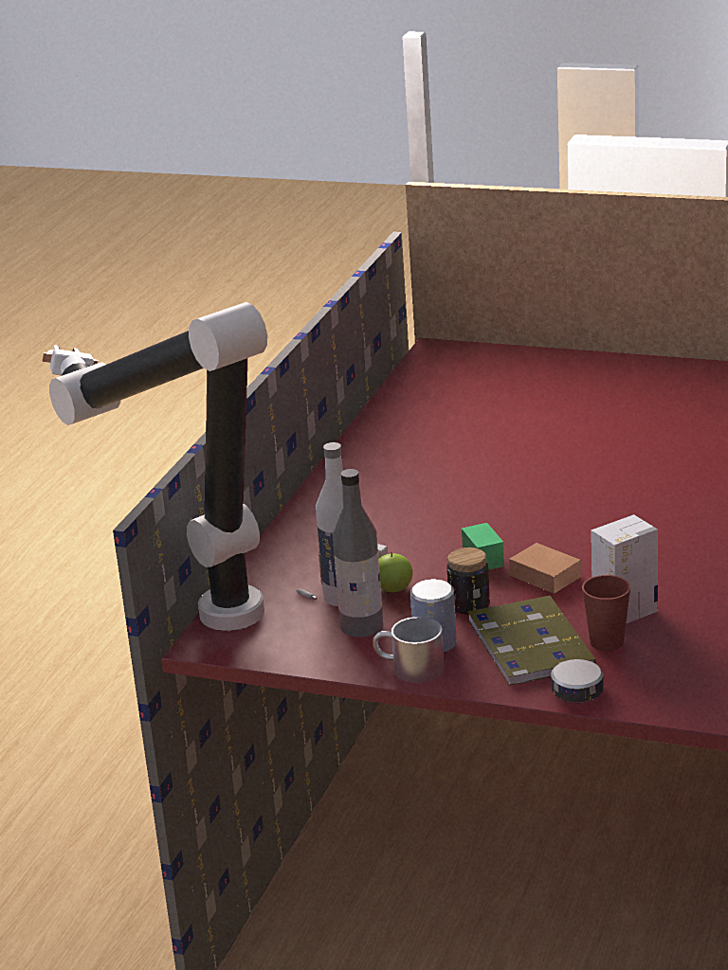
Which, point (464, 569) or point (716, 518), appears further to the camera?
point (716, 518)

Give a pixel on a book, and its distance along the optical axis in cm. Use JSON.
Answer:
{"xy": [528, 638], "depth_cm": 332.4}

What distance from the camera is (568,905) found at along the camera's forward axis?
3954 mm

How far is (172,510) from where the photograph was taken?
344.4 centimetres

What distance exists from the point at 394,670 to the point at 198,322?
669mm

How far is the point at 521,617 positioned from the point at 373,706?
4.224 ft

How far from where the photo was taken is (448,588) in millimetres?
3308

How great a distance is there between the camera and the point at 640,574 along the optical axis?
335.1 cm

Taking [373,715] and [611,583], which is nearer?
[611,583]

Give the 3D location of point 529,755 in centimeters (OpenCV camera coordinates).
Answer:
(37.4, 61.2, 442.3)

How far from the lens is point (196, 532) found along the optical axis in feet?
11.128

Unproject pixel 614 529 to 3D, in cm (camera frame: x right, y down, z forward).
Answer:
(42.8, 7.7, 333.9)

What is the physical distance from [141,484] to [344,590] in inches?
98.13

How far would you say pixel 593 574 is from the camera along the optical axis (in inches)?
133.03

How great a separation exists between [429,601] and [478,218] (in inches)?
53.55

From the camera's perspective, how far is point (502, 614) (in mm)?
3401

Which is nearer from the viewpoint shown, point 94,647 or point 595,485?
point 595,485

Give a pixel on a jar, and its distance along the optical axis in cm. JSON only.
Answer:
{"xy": [468, 579], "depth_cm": 340.2}

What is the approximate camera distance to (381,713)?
4.613m
